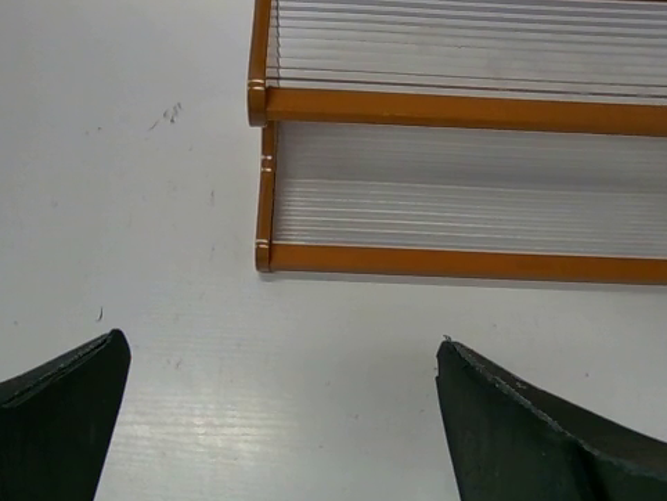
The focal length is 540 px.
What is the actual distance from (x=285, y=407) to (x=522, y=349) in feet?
0.655

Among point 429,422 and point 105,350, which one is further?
point 429,422

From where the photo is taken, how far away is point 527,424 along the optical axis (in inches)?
3.51

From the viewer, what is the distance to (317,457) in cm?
39.7

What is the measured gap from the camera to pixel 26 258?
0.454m

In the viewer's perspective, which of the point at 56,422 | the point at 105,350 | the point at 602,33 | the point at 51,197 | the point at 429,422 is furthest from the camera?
the point at 51,197

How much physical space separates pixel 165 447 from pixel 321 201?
0.249 m

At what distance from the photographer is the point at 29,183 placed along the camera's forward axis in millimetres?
489

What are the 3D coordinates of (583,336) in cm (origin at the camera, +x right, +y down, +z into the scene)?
(20.8, 7.3, 45.8)

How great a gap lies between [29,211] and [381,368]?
34.2 centimetres

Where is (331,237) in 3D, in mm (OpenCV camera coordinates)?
(-2, -11, 484)

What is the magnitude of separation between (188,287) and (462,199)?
26.1 cm

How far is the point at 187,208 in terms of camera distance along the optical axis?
0.489 meters

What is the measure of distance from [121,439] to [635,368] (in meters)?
0.414

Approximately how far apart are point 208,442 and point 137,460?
5.4 cm

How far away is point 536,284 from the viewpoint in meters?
0.477

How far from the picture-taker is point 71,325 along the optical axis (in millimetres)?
430

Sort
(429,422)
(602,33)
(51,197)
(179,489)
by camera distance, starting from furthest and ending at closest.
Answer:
1. (51,197)
2. (602,33)
3. (429,422)
4. (179,489)

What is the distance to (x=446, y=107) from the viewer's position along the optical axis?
1.154 ft

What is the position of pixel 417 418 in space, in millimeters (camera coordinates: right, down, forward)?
(65, 131, 417)

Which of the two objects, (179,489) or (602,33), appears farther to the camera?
(602,33)

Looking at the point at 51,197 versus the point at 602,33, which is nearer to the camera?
the point at 602,33

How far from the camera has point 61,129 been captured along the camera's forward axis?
51.9cm
